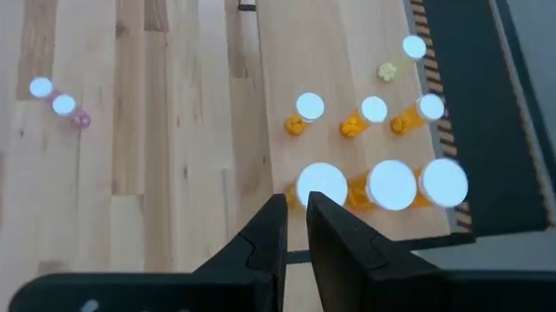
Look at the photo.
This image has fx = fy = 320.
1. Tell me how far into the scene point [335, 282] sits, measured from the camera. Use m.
roughly 0.078 m
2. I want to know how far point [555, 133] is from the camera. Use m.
roughly 1.691 m
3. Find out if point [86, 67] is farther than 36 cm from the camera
yes
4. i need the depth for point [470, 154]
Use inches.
roughly 61.0 in
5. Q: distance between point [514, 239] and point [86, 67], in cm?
roughly 177.3 cm
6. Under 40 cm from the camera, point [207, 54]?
no
